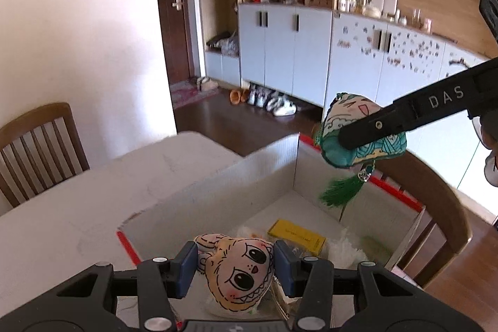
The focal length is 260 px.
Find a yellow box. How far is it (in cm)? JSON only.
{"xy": [283, 230], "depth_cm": 33.0}
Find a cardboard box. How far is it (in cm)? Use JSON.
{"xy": [281, 181], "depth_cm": 39.7}
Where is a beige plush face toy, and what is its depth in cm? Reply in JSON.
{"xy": [236, 266], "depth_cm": 14.1}
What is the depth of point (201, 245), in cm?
15.8
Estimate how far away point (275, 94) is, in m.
2.33
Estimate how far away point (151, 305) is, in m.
0.07
